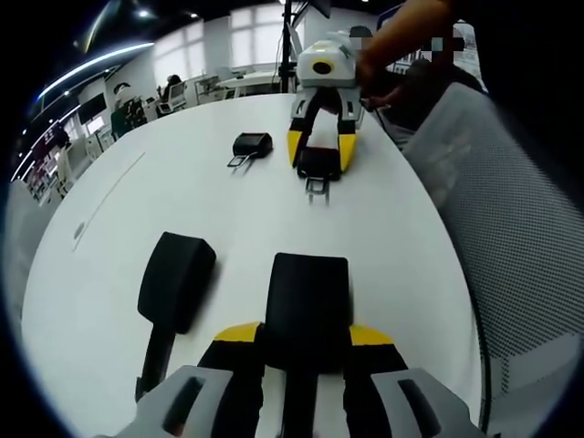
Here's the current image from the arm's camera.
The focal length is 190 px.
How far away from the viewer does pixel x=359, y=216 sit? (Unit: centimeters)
18.9

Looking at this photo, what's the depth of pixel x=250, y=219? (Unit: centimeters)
18.6

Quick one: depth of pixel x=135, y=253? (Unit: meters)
0.158

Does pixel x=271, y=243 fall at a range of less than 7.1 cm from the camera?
no

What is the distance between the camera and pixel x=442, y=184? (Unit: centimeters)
23.4

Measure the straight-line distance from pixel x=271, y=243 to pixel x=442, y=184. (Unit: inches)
10.5

